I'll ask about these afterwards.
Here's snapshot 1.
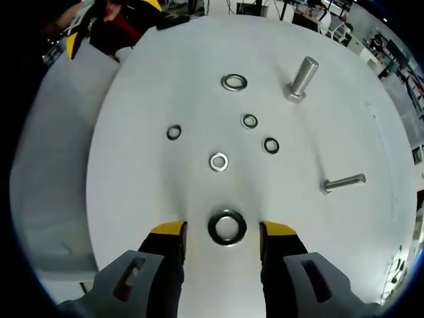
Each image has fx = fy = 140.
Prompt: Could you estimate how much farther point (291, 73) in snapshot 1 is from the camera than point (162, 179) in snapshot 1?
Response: 1.6in.

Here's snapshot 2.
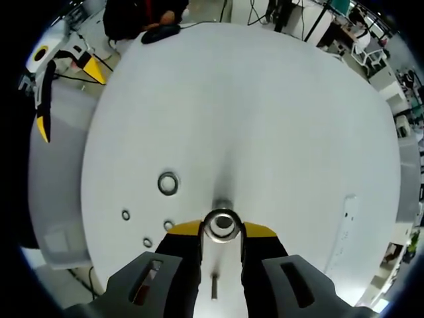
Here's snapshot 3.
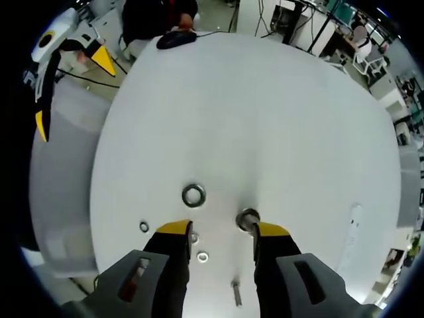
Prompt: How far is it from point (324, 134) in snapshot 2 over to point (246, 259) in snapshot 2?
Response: 10.1in.

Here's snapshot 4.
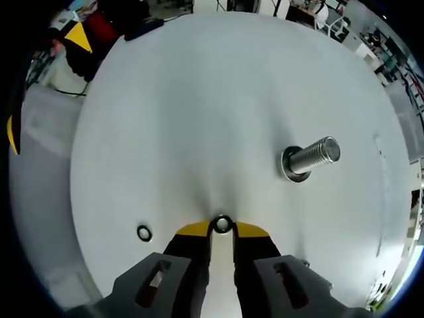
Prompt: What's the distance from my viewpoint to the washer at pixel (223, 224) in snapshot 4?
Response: 4.6in.

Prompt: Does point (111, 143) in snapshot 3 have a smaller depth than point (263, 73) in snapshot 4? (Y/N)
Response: N.

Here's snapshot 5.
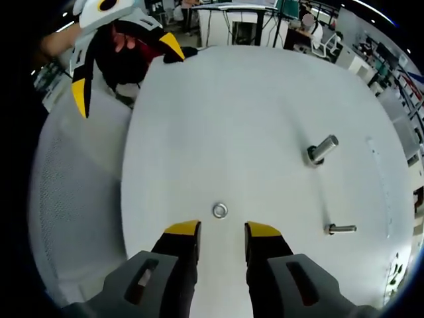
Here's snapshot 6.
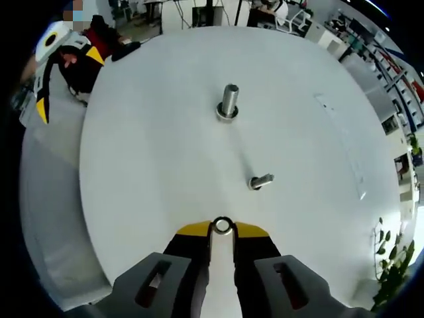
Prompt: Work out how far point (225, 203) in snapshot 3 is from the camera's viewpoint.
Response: 7.8in.

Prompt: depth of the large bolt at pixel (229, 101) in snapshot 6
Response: 7.0in.

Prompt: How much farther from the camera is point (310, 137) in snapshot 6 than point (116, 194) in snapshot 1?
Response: 3.8in.

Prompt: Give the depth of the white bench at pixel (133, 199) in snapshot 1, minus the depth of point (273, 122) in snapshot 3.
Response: -3.7in.

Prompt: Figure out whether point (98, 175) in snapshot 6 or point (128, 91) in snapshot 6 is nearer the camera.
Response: Point (98, 175) in snapshot 6.

